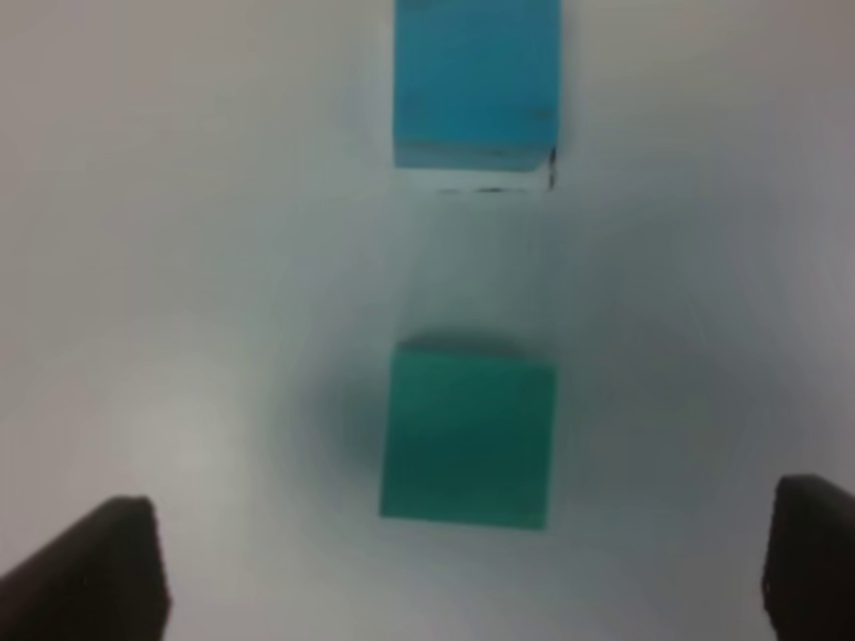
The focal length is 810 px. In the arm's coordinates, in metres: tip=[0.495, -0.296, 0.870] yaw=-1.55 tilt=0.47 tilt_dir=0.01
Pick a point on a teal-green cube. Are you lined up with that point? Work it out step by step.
Teal-green cube: at (468, 438)
Going straight down, the gripper lands at: (428, 467)
Gap right in the image ≈ 0.009 m
Gap up in the image ≈ 0.008 m
Image right, in the arm's axes = (cos(yaw), sin(yaw)) = (cos(-1.55), sin(-1.55)) = (0.021, -1.000)
Image up, in the arm's axes = (-sin(yaw), cos(yaw)) = (1.000, 0.021)
Move = gap right × image right + gap up × image up = 0.009 × (0.021, -1.000) + 0.008 × (1.000, 0.021) = (0.008, -0.009) m
Goal = tip + move = (0.495, -0.296) + (0.008, -0.009) = (0.503, -0.305) m
Length of the move = √(0.008² + (-0.009)²) = 0.012 m
Lined up (within 0.02 m)? 0.012 < 0.02, so yes
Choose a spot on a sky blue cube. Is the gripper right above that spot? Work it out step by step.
Sky blue cube: at (477, 80)
Going straight down, the gripper lands at: (428, 467)
Gap right in the image ≈ 0.011 m
Gap up in the image ≈ 0.093 m
Image right, in the arm's axes = (cos(yaw), sin(yaw)) = (cos(-1.55), sin(-1.55)) = (0.021, -1.000)
Image up, in the arm's axes = (-sin(yaw), cos(yaw)) = (1.000, 0.021)
Move = gap right × image right + gap up × image up = 0.011 × (0.021, -1.000) + 0.093 × (1.000, 0.021) = (0.093, -0.009) m
Goal = tip + move = (0.495, -0.296) + (0.093, -0.009) = (0.588, -0.305) m
Length of the move = √(0.093² + (-0.009)²) = 0.093 m
Lined up (within 0.02 m)? 0.093 ≥ 0.02, so no
